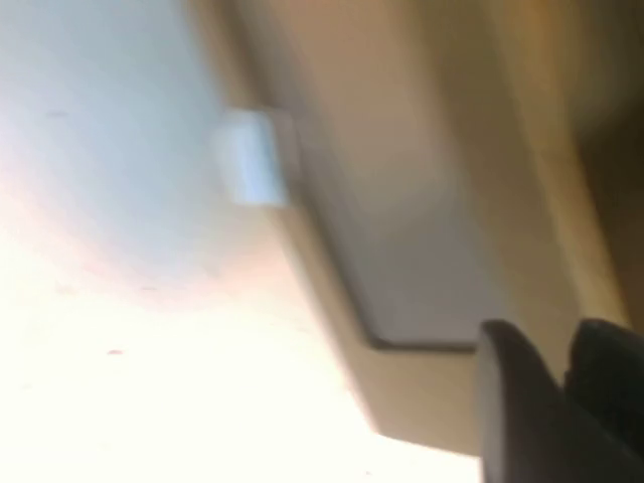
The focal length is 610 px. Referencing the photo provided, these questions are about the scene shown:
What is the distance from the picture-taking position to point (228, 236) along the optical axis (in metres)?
0.382

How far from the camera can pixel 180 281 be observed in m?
0.353

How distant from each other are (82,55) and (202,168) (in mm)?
91

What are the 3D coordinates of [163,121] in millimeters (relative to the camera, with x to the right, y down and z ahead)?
(-90, -76, 365)

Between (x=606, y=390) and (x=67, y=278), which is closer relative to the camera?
(x=606, y=390)

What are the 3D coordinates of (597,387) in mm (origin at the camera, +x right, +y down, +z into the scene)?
(49, 24, 107)

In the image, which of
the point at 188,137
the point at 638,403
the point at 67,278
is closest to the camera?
the point at 638,403

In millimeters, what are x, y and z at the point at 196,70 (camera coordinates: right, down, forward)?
(-74, -113, 388)

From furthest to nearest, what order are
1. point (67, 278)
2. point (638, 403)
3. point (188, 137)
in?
point (188, 137) > point (67, 278) > point (638, 403)

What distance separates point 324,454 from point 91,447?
0.156 meters

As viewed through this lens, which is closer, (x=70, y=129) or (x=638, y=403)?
(x=638, y=403)

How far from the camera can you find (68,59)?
1.086 feet

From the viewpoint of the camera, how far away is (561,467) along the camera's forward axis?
67 mm

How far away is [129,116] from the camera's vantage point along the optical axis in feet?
1.148

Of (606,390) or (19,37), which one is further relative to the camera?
(19,37)

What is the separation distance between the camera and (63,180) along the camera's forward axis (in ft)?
1.043

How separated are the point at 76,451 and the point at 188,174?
0.542ft

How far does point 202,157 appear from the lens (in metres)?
0.379

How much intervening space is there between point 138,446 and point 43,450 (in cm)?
4.7

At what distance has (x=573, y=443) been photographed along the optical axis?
0.072 metres

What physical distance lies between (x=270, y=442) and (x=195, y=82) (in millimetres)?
229

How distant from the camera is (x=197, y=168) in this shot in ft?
1.231

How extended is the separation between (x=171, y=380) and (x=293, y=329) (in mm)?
94
